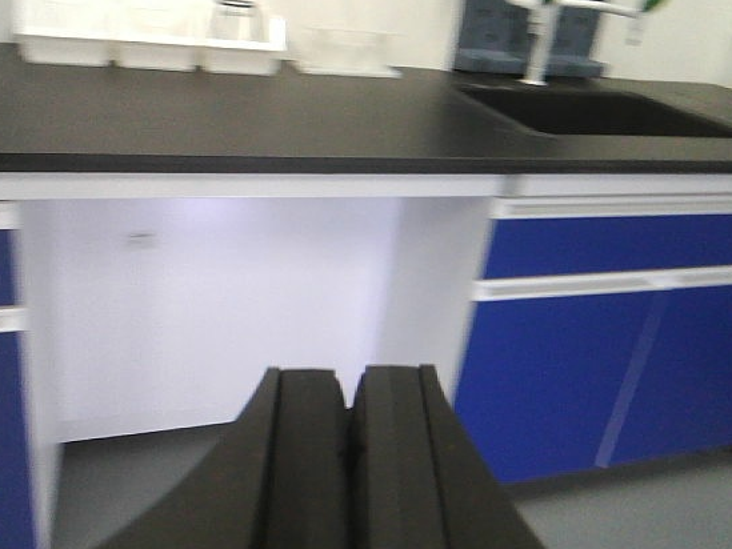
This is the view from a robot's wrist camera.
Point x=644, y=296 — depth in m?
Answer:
1.21 m.
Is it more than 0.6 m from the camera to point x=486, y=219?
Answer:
Yes.
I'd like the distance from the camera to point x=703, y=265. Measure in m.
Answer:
1.23 m.
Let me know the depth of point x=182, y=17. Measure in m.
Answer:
1.24 m.
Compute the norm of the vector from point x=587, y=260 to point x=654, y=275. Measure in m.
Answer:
0.16 m.
